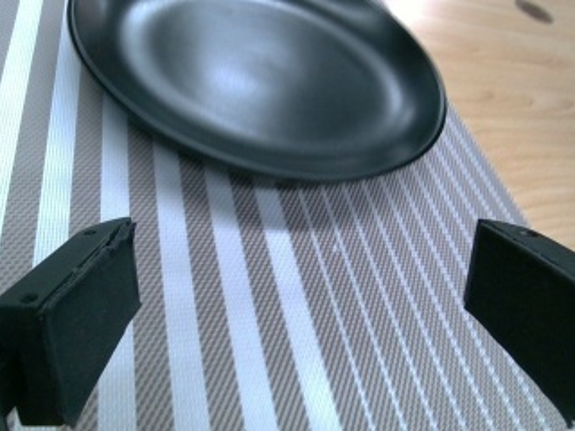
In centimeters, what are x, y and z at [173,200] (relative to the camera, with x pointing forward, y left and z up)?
(16.9, 5.0, 0.7)

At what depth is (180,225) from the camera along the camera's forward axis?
163 millimetres

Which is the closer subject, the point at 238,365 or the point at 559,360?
the point at 559,360

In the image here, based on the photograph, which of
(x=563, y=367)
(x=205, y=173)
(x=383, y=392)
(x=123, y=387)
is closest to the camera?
(x=563, y=367)

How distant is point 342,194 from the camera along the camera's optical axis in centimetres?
20.2

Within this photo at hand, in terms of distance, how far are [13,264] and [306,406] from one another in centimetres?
11.6

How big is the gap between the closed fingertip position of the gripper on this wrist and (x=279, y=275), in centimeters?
5.4

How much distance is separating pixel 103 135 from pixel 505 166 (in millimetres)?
245

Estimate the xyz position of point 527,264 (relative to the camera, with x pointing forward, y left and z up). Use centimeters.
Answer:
(7.9, -4.7, -1.0)

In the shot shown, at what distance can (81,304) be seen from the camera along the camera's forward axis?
0.067 m

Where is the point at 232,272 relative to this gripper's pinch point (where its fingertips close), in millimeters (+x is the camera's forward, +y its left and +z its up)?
(44, 26, -16)

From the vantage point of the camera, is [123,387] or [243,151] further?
[243,151]

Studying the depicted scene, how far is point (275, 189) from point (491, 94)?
0.734 feet

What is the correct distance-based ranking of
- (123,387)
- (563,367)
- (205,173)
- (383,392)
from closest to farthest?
(563,367), (123,387), (383,392), (205,173)

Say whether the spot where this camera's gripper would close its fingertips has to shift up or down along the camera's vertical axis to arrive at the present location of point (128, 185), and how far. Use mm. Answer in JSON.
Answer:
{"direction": "up", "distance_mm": 20}

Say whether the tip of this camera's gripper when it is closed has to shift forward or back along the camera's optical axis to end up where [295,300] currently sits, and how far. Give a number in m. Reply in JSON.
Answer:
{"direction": "forward", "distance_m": 0.046}

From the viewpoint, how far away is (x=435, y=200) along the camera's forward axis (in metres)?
0.222

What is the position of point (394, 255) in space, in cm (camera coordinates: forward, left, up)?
(19.0, -5.1, -1.9)

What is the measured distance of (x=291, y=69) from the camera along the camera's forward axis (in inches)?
9.79

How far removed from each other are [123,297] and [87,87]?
5.96 inches

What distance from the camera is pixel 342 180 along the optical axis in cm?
17.1

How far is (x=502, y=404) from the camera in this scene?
0.163m

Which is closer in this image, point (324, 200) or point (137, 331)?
point (137, 331)

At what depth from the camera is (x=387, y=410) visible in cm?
14.6

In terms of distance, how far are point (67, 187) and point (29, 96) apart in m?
0.058

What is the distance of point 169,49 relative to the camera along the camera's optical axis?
0.730 ft

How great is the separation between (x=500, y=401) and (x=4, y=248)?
0.664 feet
